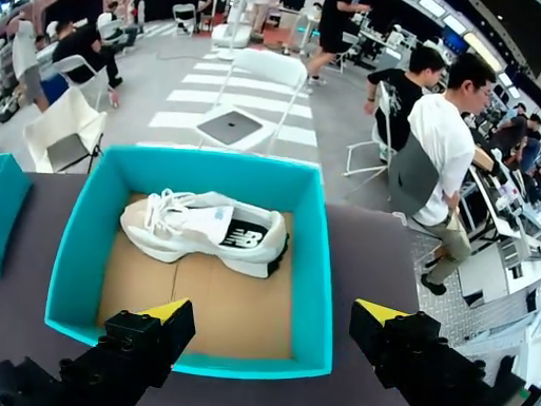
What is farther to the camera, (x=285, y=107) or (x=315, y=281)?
(x=285, y=107)

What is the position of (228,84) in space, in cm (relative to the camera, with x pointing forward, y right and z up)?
(222.5, -47.3, 133.9)

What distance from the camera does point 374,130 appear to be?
1566 millimetres

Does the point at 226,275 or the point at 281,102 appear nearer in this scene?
the point at 226,275

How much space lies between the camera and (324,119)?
215.2 cm

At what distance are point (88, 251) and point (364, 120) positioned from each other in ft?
9.06

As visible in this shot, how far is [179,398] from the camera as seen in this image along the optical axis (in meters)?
0.23

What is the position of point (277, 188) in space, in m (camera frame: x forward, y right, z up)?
(0.396, 0.013, 0.026)

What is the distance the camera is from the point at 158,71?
229.9cm

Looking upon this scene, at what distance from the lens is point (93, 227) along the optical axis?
28.0 cm

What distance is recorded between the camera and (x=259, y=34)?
141.37 inches

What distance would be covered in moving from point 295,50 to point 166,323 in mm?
4661

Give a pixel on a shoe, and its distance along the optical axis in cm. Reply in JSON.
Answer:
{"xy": [205, 231], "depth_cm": 29.2}

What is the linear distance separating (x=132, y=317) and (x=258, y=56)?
1.27 metres

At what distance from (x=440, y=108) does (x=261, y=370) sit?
1.02 m

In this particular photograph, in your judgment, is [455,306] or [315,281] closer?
[315,281]

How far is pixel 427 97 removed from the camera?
0.74 metres

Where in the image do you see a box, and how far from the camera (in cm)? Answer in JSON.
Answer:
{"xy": [313, 278], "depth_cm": 28.9}

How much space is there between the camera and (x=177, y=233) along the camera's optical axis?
28.6cm
